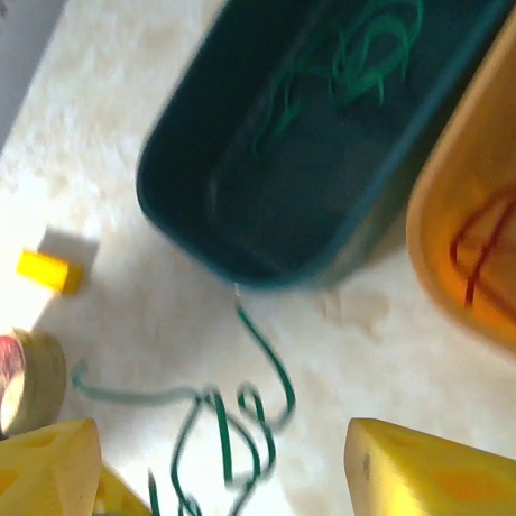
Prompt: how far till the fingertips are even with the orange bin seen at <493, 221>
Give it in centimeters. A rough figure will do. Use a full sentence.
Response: The approach depth from the fingertips to the orange bin seen at <493, 221> is about 14 centimeters.

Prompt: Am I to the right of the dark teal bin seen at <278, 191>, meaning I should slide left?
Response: no

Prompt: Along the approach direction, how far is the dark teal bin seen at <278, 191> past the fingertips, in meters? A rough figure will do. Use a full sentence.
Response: The remaining forward travel before the fingers are even with the dark teal bin seen at <278, 191> is 0.23 meters.

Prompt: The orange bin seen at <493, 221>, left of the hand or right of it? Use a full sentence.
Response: The side of the gripper that the orange bin seen at <493, 221> is on is the right.

